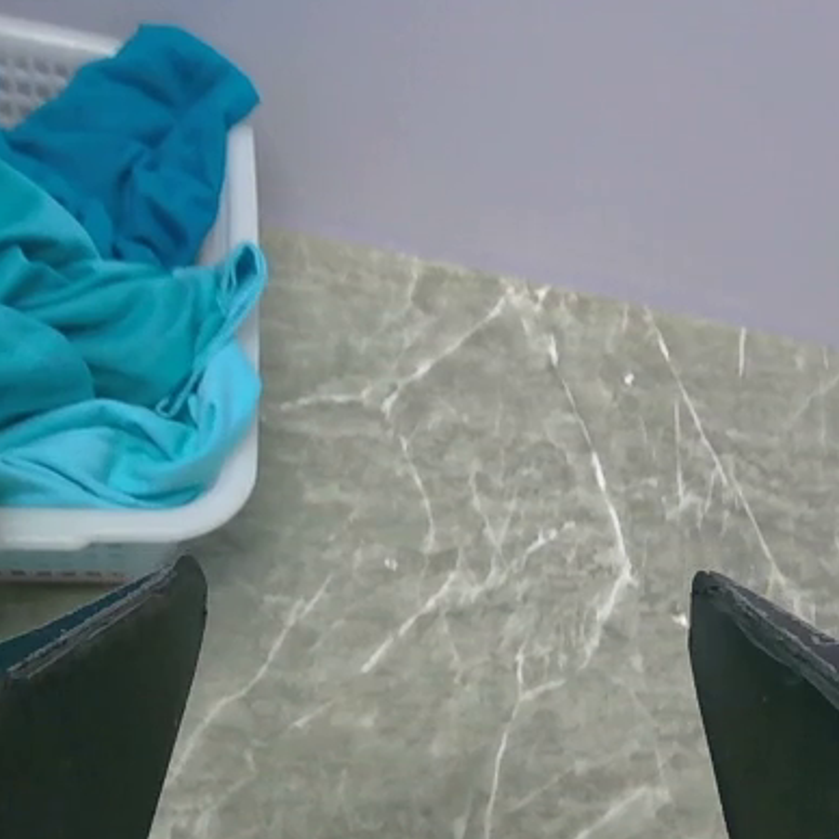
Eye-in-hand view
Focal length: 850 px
Query: What's the z-distance of the cloth at [126, 148] from the camera?
Result: 0.469 m
Query: Lateral shift needed to align the end effector with the cloth at [126, 148]?
Result: left: 0.195 m
